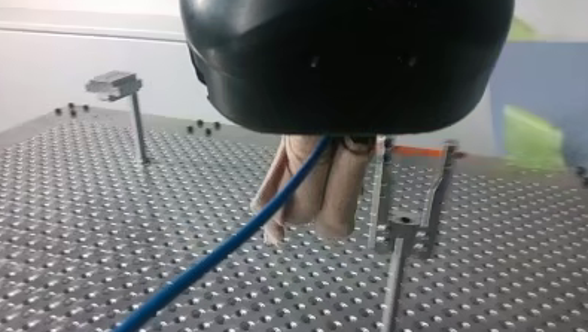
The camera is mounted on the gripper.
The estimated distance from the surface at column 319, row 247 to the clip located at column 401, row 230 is 196 mm.
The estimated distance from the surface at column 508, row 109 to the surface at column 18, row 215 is 617 mm.
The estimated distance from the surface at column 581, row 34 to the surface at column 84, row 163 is 1023 mm.
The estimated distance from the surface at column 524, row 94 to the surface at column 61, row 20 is 1212 mm.
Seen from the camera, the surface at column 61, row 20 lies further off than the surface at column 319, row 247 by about 887 mm.
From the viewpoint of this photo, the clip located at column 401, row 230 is 225 mm away.
